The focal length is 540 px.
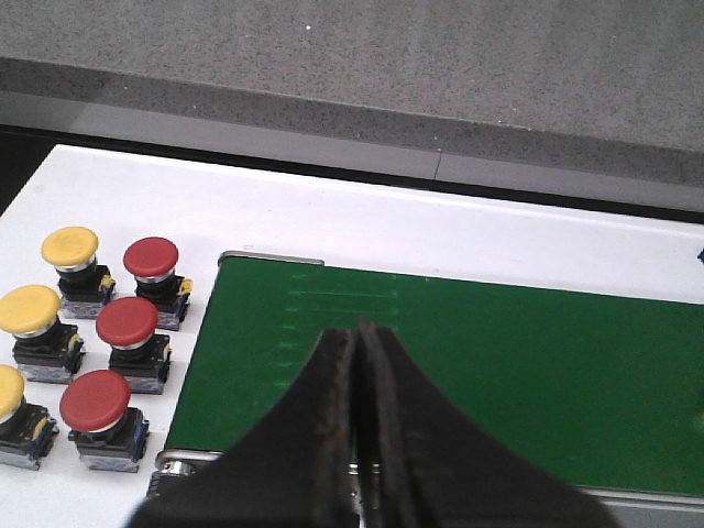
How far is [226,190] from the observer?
0.565 m

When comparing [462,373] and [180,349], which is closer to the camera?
[462,373]

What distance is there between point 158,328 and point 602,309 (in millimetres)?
347

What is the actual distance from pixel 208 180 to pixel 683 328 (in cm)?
45.1

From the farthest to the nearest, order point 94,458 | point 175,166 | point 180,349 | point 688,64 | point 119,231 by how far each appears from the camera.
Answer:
point 688,64 → point 175,166 → point 119,231 → point 180,349 → point 94,458

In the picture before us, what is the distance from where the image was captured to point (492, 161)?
570 millimetres

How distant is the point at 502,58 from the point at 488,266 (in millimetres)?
260

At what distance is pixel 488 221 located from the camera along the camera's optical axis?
57.1 centimetres

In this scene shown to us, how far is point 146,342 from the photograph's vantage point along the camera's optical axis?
368 mm

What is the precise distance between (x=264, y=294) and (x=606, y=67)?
499mm

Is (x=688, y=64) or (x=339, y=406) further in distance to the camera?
(x=688, y=64)

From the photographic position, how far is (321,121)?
54.6 centimetres

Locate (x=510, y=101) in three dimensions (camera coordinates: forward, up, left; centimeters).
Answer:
(56.0, 14.3, -16.3)

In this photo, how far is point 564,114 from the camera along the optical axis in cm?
55.1

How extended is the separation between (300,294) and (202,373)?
8.8cm

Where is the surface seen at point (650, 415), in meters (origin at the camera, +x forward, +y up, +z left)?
(0.351, -0.113, -0.192)

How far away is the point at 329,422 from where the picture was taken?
7.5 centimetres

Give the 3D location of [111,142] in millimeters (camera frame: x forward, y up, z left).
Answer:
(595, 107, 265)

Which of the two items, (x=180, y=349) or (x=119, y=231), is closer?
(x=180, y=349)

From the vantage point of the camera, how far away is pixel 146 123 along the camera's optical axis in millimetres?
572

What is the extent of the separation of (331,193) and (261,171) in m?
0.083

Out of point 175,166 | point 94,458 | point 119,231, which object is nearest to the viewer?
point 94,458

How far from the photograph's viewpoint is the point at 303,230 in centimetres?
53.5
